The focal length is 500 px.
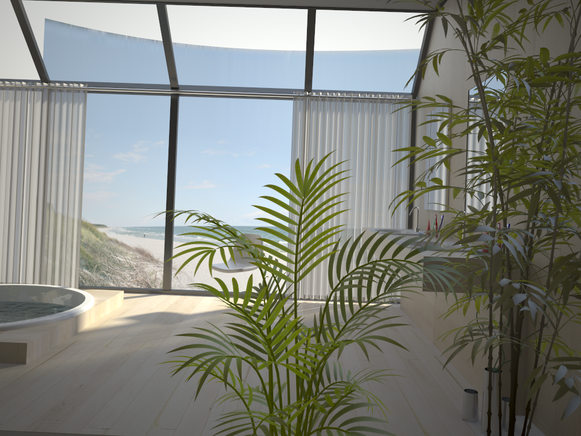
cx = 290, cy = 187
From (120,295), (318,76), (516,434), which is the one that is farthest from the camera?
(318,76)

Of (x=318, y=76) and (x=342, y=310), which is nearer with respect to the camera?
(x=342, y=310)

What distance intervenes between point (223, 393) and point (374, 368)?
1.00m

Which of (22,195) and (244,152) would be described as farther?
(244,152)

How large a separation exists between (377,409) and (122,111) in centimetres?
1358

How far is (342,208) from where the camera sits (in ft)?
16.6

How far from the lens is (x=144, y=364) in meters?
3.05

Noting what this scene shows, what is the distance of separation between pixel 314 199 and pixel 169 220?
4100mm

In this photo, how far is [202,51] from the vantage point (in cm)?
1533

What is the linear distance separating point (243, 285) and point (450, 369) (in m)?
12.6

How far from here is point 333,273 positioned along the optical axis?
16.6ft

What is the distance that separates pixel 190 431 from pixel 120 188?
43.2 ft

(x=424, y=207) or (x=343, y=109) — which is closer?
(x=424, y=207)

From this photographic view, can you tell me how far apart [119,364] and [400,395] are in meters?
1.65

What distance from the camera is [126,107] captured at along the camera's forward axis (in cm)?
1463

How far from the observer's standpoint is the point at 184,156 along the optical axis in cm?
1518

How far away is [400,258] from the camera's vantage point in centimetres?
309

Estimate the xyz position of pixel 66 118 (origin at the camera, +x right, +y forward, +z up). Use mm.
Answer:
(-2286, 5117, 702)

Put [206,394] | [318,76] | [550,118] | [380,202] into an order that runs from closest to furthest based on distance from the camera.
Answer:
1. [550,118]
2. [206,394]
3. [380,202]
4. [318,76]

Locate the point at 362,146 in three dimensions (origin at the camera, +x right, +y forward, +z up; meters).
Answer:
(0.72, 5.03, 0.41)

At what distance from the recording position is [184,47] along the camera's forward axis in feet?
49.9

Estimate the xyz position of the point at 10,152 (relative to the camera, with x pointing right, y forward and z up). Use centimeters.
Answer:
(-284, 510, 35)

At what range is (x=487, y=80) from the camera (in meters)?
3.21
